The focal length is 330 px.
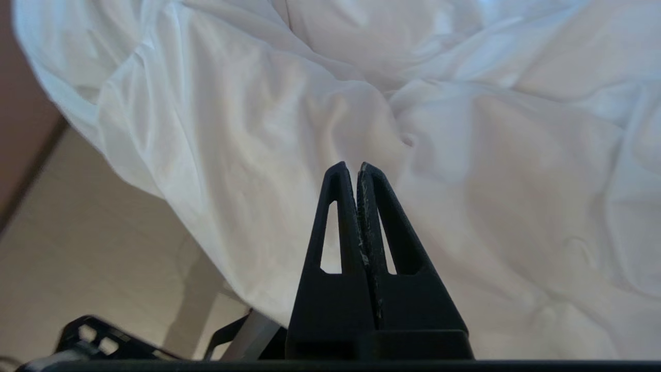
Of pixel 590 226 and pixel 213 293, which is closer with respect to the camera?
pixel 590 226

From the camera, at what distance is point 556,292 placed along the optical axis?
9.74 inches

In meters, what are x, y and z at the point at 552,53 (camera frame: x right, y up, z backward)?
(0.172, 0.105, -0.259)

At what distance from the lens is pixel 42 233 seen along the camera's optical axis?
4.614 ft

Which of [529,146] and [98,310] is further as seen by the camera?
[98,310]

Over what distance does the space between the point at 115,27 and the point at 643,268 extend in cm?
53.5

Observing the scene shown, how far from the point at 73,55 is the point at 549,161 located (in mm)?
531

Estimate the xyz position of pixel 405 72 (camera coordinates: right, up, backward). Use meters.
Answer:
(0.072, 0.113, -0.326)

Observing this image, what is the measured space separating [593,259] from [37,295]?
6.020ft

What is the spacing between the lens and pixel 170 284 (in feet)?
3.756

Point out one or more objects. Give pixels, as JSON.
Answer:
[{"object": "duvet", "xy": [465, 155]}]

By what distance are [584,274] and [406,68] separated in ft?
0.749

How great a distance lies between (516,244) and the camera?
25.3 cm

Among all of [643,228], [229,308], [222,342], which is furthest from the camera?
[229,308]

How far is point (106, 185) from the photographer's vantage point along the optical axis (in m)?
1.289

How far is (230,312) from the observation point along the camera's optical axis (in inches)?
41.70

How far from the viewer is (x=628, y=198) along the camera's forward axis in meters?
0.239

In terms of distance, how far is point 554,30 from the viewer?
25.3 cm
